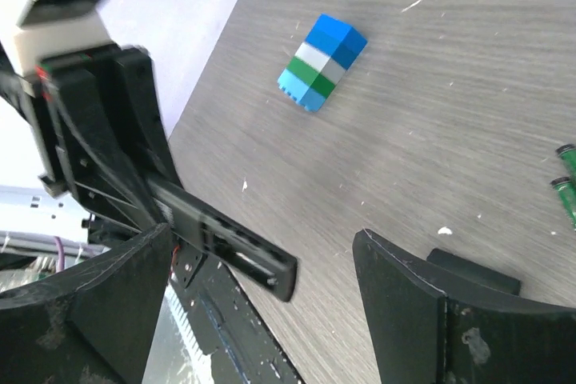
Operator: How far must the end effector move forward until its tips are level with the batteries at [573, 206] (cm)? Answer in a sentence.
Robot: The forward distance from the fingertips along the gripper's pointing direction to the batteries at [573, 206] is 4.8cm.
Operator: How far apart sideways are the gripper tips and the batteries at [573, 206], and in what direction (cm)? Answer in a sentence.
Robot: The TCP must translate sideways to align with the batteries at [573, 206], by 19.2cm to the right.
